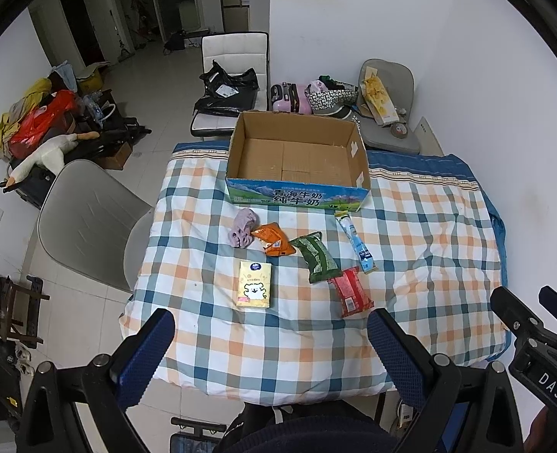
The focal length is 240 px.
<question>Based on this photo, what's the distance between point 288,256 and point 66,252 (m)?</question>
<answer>From point 288,256 to point 66,252 it is 0.638 metres.</answer>
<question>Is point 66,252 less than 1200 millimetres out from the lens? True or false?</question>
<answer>True</answer>
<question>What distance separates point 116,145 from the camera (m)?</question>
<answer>The camera sees point 116,145 at a depth of 1.441 metres.</answer>
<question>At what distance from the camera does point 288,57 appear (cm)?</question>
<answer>The camera is separated from point 288,57 by 110.9 centimetres.</answer>
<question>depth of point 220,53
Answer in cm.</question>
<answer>The camera sees point 220,53 at a depth of 106.0 centimetres.</answer>
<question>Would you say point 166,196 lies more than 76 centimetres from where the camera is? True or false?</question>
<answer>False</answer>
